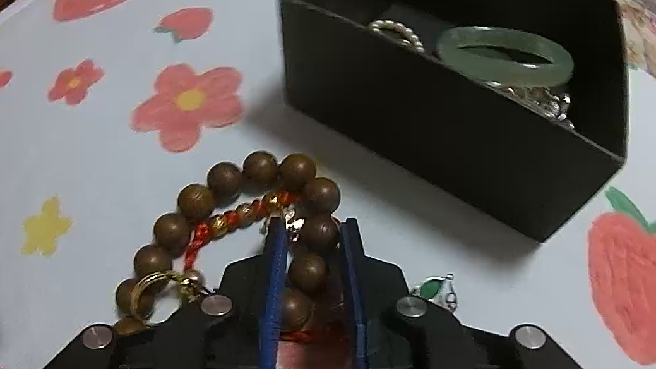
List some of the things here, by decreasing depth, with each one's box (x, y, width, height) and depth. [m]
green jade bangle: [436, 26, 137, 62], 0.203 m
brown wooden bead bracelet: [115, 151, 225, 184], 0.141 m
silver green earring: [411, 274, 47, 38], 0.119 m
gold ring: [129, 271, 53, 53], 0.112 m

